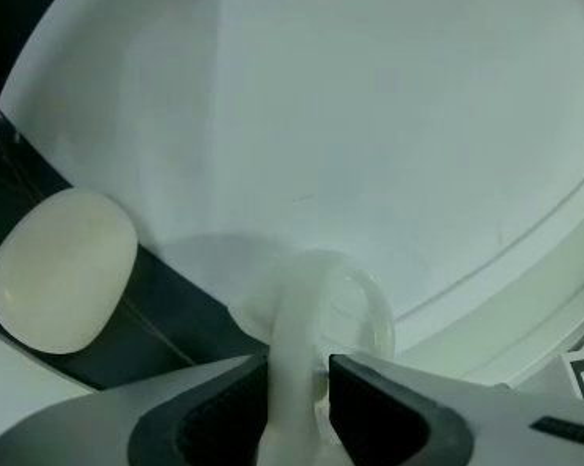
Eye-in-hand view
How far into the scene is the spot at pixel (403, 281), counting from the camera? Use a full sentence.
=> The distance between the lens and the spot at pixel (403, 281) is 21.7 cm.
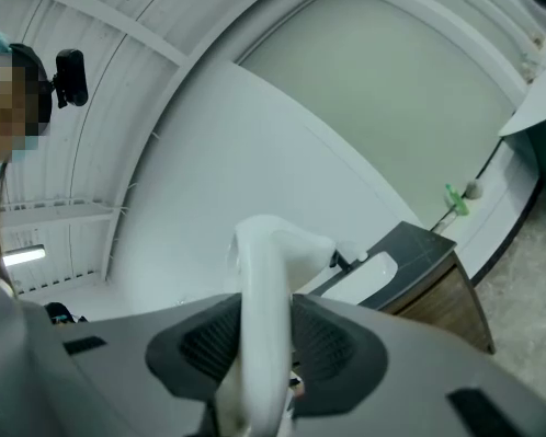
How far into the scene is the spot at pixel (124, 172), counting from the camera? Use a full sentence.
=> The distance between the lens and the spot at pixel (124, 172) is 125.7 cm.
